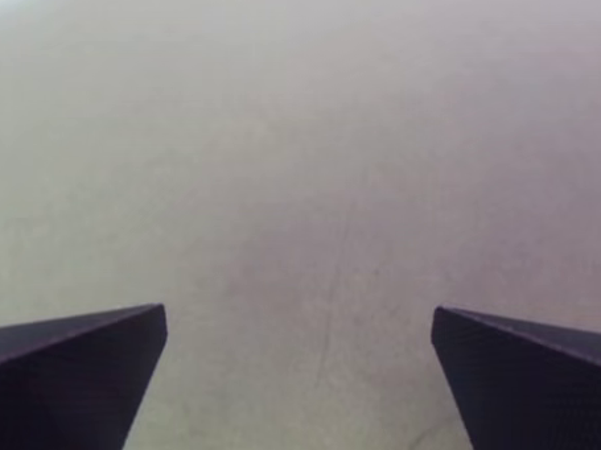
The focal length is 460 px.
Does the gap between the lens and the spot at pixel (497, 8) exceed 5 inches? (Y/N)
Y.
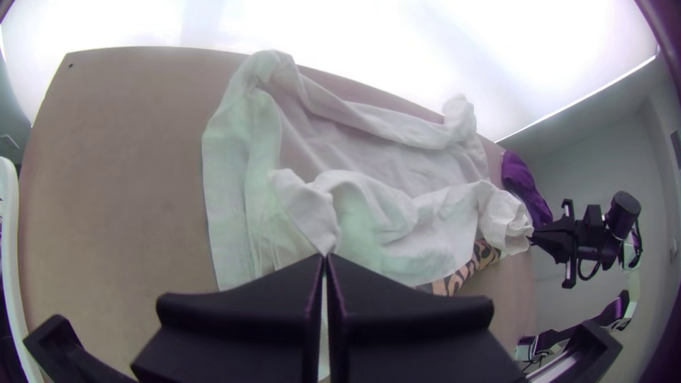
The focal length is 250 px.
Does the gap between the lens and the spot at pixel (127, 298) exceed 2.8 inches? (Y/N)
Y.
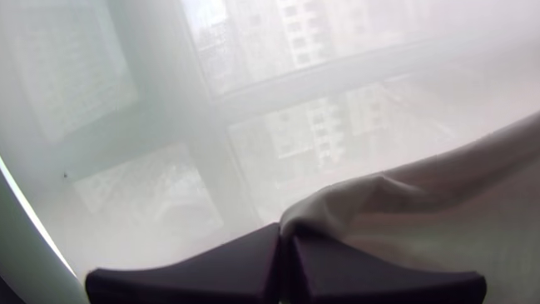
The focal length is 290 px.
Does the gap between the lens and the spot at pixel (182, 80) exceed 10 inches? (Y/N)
Y.
